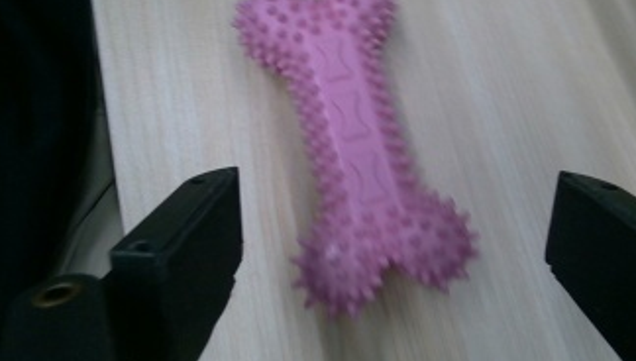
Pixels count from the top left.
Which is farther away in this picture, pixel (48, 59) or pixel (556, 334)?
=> Pixel (48, 59)
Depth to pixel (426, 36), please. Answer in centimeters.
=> Around 17.2 cm
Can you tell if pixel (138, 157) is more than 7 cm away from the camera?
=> Yes
